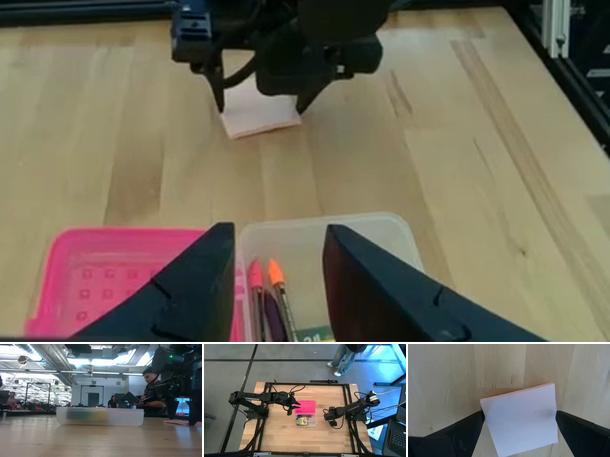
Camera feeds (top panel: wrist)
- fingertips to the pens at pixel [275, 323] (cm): 25.8
